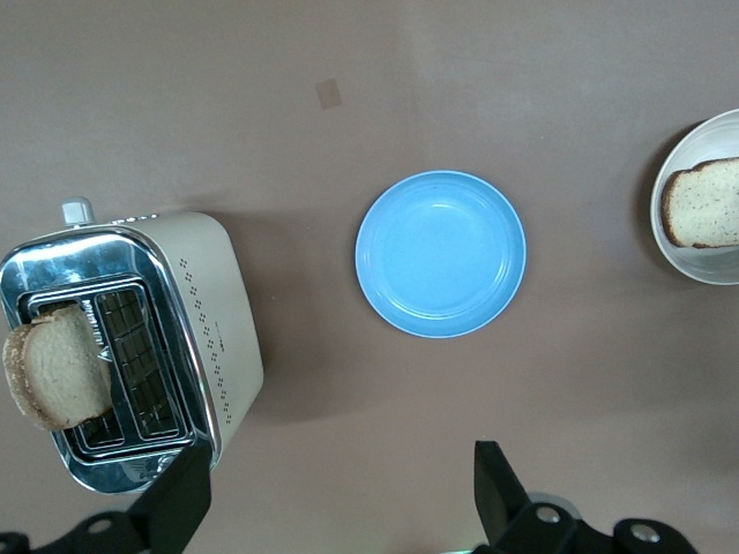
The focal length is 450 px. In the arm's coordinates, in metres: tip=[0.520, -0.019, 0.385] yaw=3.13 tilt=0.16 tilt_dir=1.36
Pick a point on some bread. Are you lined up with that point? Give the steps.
Bread: at (58, 375)
Spot straight below the gripper: (374, 256)
Error right in the image ≈ -0.259 m
Error up in the image ≈ -0.061 m
Image right, in the arm's axes = (cos(yaw), sin(yaw)) = (cos(3.13), sin(3.13)) = (-1.000, 0.012)
Image up, in the arm's axes = (-sin(yaw), cos(yaw)) = (-0.012, -1.000)
Move = error right × image right + error up × image up = -0.259 × (-1.000, 0.012) + (-0.061) × (-0.012, -1.000) = (0.260, 0.058) m
Target = tip + move = (0.520, -0.019) + (0.260, 0.058) = (0.780, 0.039) m
Distance to move = √(0.260² + 0.058²) = 0.266 m
Lined up (within 0.02 m)? 0.266 ≥ 0.02, so no
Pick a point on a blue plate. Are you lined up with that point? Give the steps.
Blue plate: at (440, 260)
Spot straight below the gripper: (374, 256)
Error right in the image ≈ 0.080 m
Error up in the image ≈ -0.006 m
Image right, in the arm's axes = (cos(yaw), sin(yaw)) = (cos(3.13), sin(3.13)) = (-1.000, 0.012)
Image up, in the arm's axes = (-sin(yaw), cos(yaw)) = (-0.012, -1.000)
Move = error right × image right + error up × image up = 0.080 × (-1.000, 0.012) + (-0.006) × (-0.012, -1.000) = (-0.080, 0.007) m
Target = tip + move = (0.520, -0.019) + (-0.080, 0.007) = (0.440, -0.012) m
Distance to move = √((-0.080)² + 0.007²) = 0.080 m
Lined up (within 0.02 m)? 0.080 ≥ 0.02, so no
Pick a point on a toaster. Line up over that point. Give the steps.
Toaster: at (155, 282)
Spot straight below the gripper: (374, 256)
Error right in the image ≈ -0.178 m
Error up in the image ≈ 0.013 m, after correcting for the viewing angle (in raw pixels, the point is below the landing spot)
Image right, in the arm's axes = (cos(yaw), sin(yaw)) = (cos(3.13), sin(3.13)) = (-1.000, 0.012)
Image up, in the arm's axes = (-sin(yaw), cos(yaw)) = (-0.012, -1.000)
Move = error right × image right + error up × image up = -0.178 × (-1.000, 0.012) + 0.013 × (-0.012, -1.000) = (0.178, -0.015) m
Target = tip + move = (0.520, -0.019) + (0.178, -0.015) = (0.698, -0.034) m
Distance to move = √(0.178² + (-0.015)²) = 0.179 m
Lined up already (within 0.02 m)? 0.179 ≥ 0.02, so no
